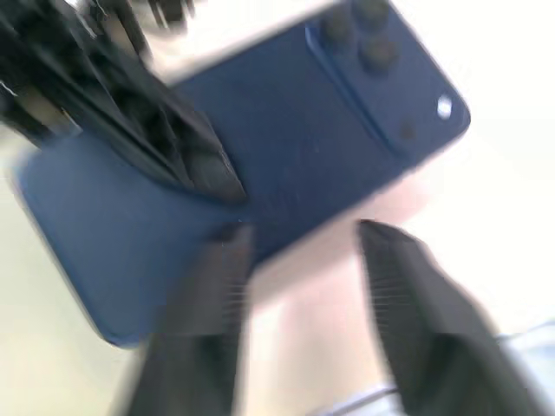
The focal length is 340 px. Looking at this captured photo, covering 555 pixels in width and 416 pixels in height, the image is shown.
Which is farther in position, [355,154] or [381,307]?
[355,154]

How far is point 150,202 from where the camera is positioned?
105mm

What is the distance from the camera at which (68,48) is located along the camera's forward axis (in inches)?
3.77

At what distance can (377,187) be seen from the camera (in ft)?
0.377

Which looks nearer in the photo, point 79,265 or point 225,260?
point 225,260

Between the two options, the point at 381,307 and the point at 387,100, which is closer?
the point at 381,307

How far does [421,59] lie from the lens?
4.80 inches

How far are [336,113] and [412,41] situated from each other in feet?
0.134

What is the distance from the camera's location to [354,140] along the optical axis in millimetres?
115

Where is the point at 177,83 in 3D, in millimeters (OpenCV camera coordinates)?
(-32, -41, 113)

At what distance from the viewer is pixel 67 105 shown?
10.2 cm

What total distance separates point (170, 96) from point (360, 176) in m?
0.065

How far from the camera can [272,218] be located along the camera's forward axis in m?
0.106

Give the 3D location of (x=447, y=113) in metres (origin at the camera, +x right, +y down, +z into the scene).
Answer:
(0.061, -0.033, 0.118)

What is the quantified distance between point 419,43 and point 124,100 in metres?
0.103

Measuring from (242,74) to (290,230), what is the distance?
0.189ft

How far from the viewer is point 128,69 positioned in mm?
99

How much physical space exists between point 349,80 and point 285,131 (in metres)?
0.028

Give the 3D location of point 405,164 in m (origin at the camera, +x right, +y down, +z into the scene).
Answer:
(0.043, -0.014, 0.112)

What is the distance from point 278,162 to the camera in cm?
11.2

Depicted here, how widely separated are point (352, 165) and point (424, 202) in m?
0.053
